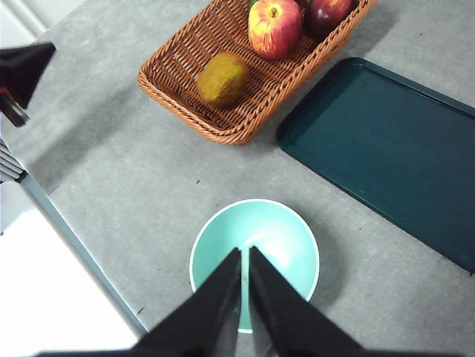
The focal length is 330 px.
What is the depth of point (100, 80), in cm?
55.0
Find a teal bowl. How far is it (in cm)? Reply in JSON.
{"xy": [289, 231], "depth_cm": 34.8}
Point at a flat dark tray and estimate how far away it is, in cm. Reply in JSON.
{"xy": [386, 149], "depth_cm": 37.8}
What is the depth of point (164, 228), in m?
0.402
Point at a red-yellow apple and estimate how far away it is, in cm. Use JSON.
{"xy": [274, 28], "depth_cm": 40.8}
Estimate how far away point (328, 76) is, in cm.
43.9
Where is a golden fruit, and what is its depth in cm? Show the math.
Pixel: (223, 79)
Edges: (206, 103), (241, 58)
Span in pixels = √((241 − 206)² + (103 − 58)²) = 57 px
Physical span ≈ 7.0 cm
Depth = focal length × physical span / span in pixels = 330 × 7.0 / 57 = 40.5 cm
